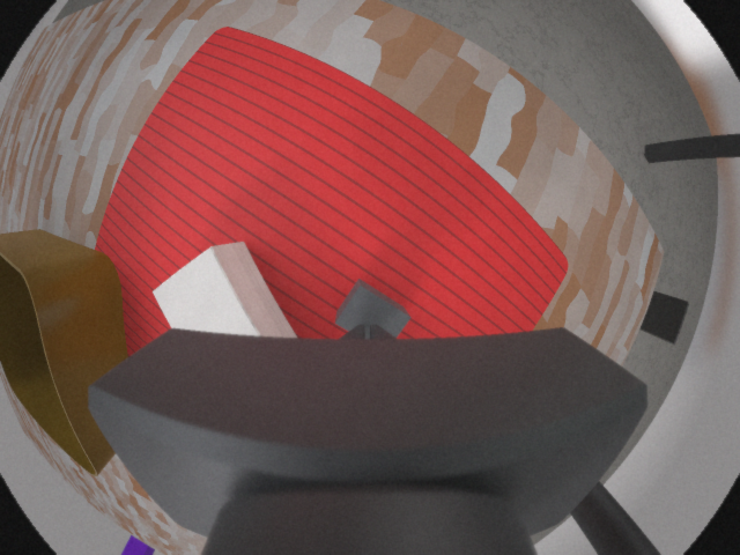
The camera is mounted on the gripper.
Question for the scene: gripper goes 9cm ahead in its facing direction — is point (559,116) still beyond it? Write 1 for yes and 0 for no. 0
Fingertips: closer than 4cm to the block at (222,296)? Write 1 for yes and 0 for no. 0
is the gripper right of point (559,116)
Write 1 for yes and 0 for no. 0
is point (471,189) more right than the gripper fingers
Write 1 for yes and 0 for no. 1
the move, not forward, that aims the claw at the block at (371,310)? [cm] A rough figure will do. right 0cm, up 1cm
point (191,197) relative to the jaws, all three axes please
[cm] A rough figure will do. left 11cm, up 7cm, forward 2cm
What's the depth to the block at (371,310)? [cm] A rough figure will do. 13cm
